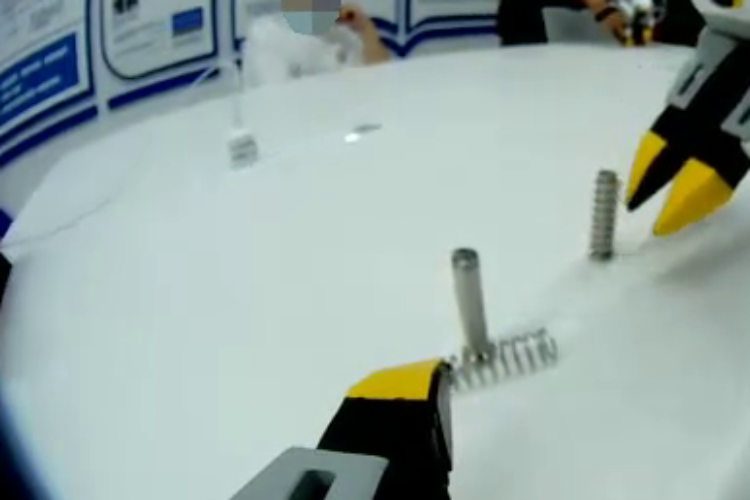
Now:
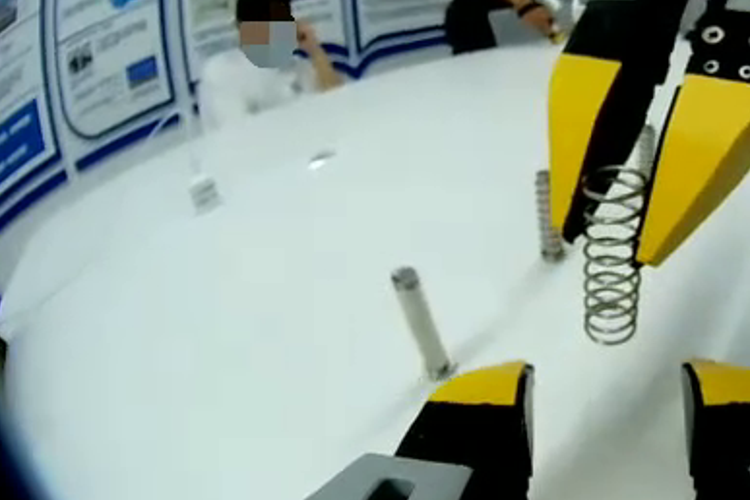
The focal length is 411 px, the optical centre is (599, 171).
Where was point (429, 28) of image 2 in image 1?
[481, 15]
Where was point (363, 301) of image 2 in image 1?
[408, 275]
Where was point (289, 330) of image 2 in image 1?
[328, 294]
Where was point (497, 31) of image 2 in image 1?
[549, 27]
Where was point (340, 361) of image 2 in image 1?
[380, 331]
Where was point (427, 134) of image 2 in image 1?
[478, 120]
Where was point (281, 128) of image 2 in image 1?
[328, 96]
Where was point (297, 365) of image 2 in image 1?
[333, 330]
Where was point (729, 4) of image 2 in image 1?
moved
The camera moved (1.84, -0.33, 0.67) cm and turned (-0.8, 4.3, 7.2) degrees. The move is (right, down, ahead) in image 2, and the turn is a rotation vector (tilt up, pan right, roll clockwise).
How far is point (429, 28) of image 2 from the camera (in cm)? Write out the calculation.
Match in image 1: (481, 15)
Lens distortion: too large to triangulate
Depth ≈ 229.1 cm
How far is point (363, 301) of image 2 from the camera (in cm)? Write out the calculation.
Match in image 1: (408, 275)
Lens distortion: too large to triangulate
Depth ≈ 20.8 cm
